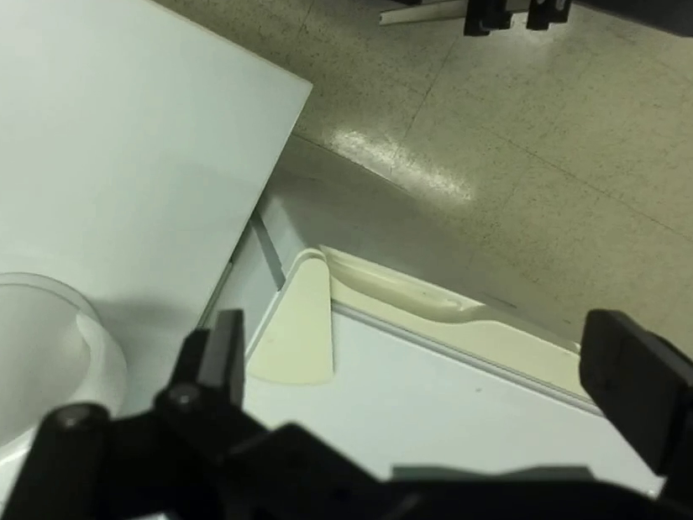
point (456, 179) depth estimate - 66.6 in
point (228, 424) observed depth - 4.1 in
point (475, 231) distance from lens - 69.4 in
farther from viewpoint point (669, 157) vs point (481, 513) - point (669, 157)
